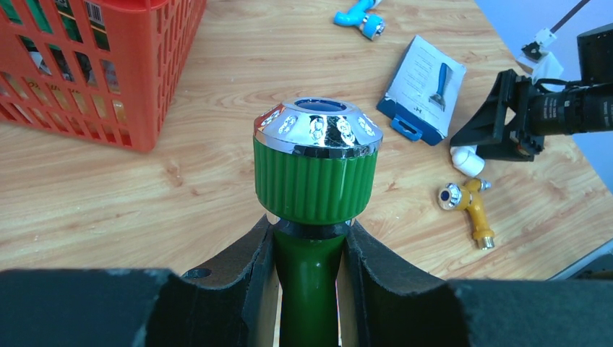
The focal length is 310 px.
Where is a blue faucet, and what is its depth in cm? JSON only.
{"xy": [369, 22], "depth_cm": 54.1}
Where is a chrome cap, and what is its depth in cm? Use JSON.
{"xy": [311, 126], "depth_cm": 7.8}
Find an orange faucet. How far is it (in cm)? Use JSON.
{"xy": [458, 196], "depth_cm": 43.3}
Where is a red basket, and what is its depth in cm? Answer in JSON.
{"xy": [100, 104], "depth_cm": 25.6}
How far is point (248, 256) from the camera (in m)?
0.087
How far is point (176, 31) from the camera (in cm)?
26.9
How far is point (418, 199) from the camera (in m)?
0.447
